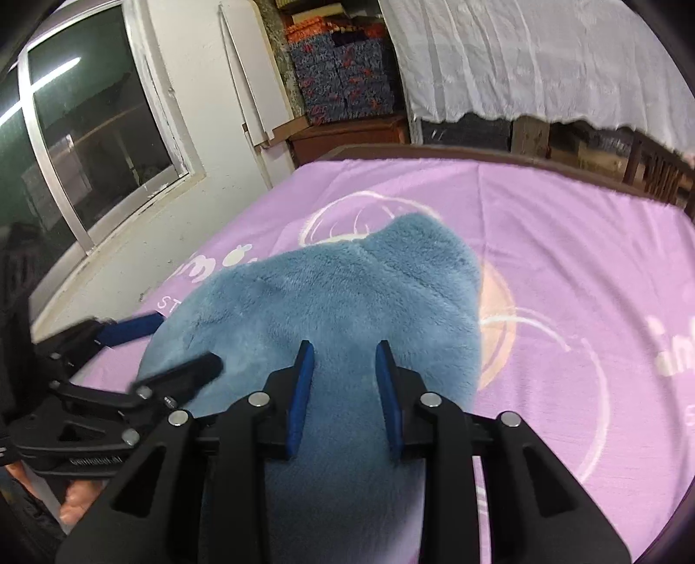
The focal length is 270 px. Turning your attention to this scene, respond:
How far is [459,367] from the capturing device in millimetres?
104

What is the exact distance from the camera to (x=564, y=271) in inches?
7.59

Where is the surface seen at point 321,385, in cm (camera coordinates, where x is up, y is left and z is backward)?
(-4.1, 0.9, -10.3)

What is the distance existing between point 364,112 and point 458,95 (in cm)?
53.1

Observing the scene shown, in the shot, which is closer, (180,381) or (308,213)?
(180,381)

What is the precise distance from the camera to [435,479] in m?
0.047

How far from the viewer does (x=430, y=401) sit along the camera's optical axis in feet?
0.242

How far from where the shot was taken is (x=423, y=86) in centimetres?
76.3

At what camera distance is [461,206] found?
30.5cm

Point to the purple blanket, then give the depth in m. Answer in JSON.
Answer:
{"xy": [565, 260], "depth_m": 0.201}

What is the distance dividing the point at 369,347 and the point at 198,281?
11.05 inches

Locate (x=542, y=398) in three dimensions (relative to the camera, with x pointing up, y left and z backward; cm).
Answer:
(-7.4, -12.9, -12.5)

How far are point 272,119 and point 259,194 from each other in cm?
40.6

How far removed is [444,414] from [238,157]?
4.372 ft

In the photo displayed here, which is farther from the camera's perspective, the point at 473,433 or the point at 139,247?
the point at 139,247

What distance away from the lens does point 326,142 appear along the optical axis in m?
1.198

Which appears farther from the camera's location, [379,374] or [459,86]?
[459,86]

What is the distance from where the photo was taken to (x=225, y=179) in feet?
3.573
